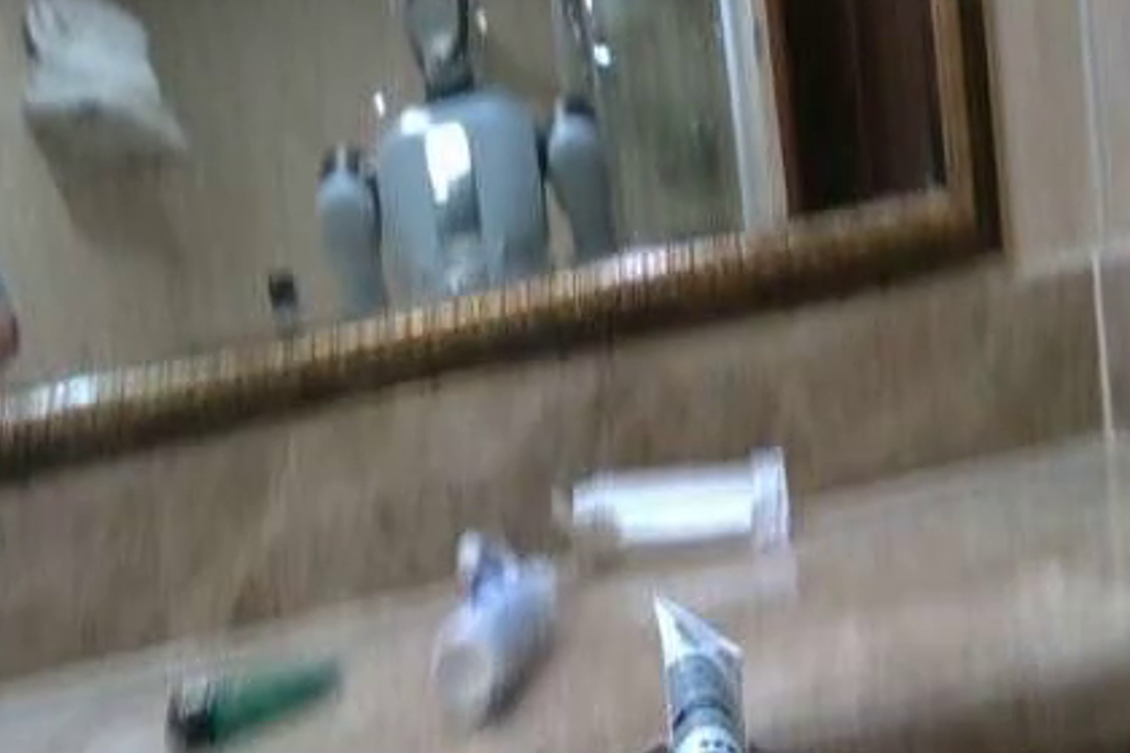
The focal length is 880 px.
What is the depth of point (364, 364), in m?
0.72
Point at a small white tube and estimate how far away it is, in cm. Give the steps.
Position in the image: (692, 504)
Opposite edges: (569, 528), (787, 497)
Apparent size = sqrt((787 - 569)^2 + (528 - 497)^2) = 220 px
Physical size: about 17.6 cm
Distance from the camera = focal length * physical size / apparent size = 880 * 17.6 / 220 = 70.4 cm
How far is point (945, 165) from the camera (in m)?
0.73
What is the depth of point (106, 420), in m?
0.71
